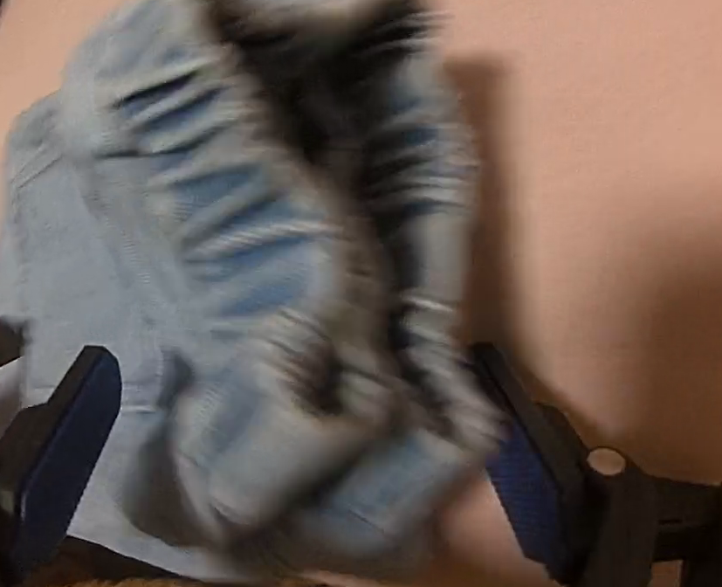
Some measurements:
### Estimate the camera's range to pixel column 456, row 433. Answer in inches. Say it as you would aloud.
Four inches

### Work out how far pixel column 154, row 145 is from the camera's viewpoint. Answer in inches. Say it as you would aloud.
Three inches

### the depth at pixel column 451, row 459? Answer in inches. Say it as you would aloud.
Three inches

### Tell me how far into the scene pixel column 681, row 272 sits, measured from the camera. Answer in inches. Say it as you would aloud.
Three inches

